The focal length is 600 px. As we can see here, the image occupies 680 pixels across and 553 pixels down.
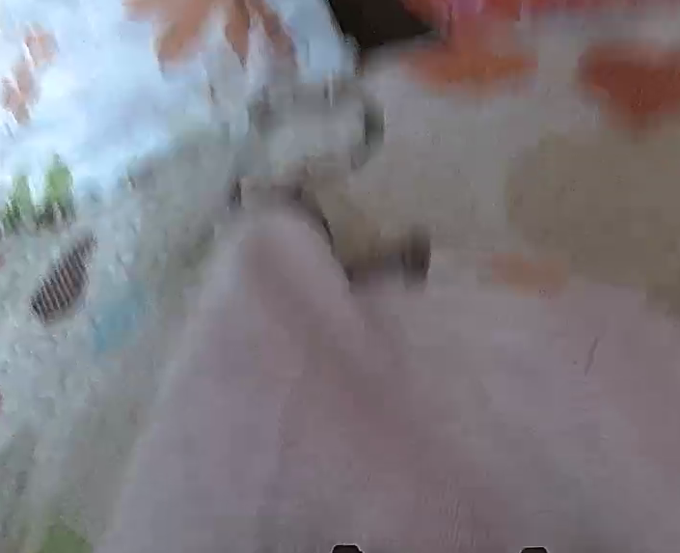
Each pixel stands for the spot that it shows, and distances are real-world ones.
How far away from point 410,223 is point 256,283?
0.082 meters

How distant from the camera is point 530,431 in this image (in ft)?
0.517

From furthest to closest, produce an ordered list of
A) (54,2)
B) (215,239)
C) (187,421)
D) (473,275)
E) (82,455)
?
(54,2) > (215,239) > (82,455) > (473,275) > (187,421)

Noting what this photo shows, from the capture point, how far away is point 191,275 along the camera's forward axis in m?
0.324

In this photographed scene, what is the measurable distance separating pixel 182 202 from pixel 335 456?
10.50 inches

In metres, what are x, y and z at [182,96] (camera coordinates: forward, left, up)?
(0.419, 0.118, 0.137)

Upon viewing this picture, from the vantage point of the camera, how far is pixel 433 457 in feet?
0.521

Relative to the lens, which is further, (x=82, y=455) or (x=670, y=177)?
(x=82, y=455)

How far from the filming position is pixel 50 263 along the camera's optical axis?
1.414 feet

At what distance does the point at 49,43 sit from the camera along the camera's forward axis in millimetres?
415

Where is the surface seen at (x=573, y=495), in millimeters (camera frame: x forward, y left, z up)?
(139, -61, -56)

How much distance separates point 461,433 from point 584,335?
0.055 m

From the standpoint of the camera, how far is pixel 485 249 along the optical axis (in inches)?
9.40

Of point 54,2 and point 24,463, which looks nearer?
point 24,463

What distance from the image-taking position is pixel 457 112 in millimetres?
328

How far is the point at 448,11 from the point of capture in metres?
0.443

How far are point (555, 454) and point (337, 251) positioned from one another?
15.3 centimetres

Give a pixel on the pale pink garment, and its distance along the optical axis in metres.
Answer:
(446,439), 0.163 metres
